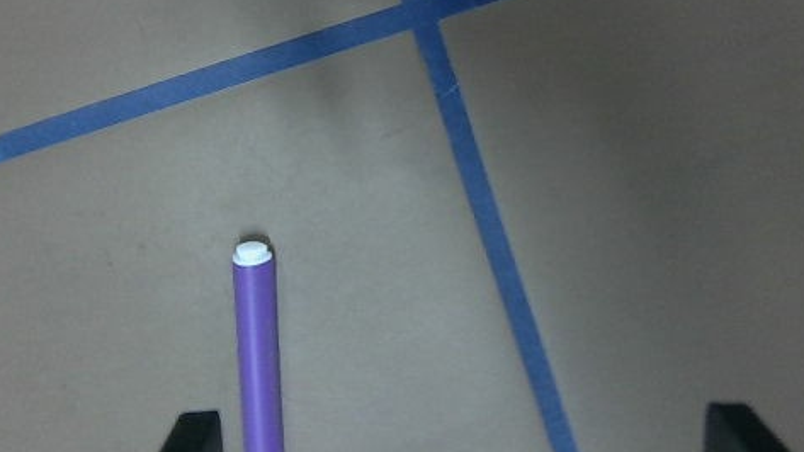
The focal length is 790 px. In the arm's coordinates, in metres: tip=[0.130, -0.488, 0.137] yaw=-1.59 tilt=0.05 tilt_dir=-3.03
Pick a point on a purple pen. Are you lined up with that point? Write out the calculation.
Purple pen: pixel (252, 388)
Going straight down, the gripper lands at: (429, 227)
Gap right in the picture ~ -0.070 m
Gap up in the picture ~ -0.061 m
Picture right, in the arm's axes = (cos(yaw), sin(yaw)) = (cos(-1.59), sin(-1.59)) = (-0.019, -1.000)
Picture up, in the arm's axes = (-sin(yaw), cos(yaw)) = (1.000, -0.019)
Move = gap right * picture right + gap up * picture up = -0.070 * (-0.019, -1.000) + (-0.061) * (1.000, -0.019) = (-0.060, 0.071) m
New position = tip + move = (0.130, -0.488) + (-0.060, 0.071) = (0.070, -0.417) m
Distance to move = sqrt((-0.060)**2 + 0.071**2) = 0.093 m
Lined up (within 0.02 m)? 0.093 >= 0.02, so no
